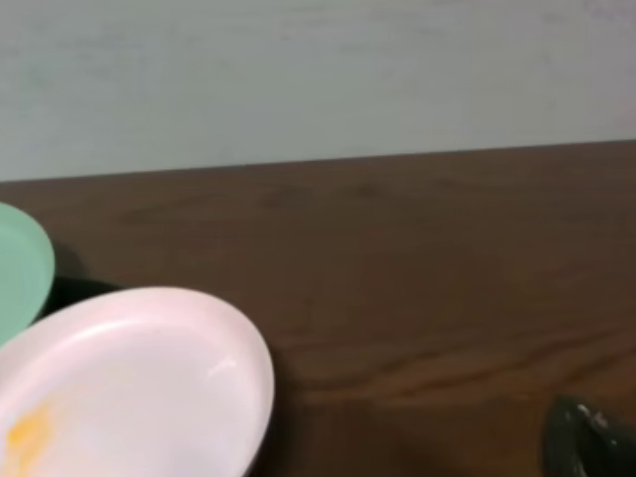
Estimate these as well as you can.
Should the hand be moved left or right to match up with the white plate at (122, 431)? left
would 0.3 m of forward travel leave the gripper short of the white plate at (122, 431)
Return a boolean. False
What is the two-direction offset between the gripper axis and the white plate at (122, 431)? Left: 0.063 m / down: 0.144 m
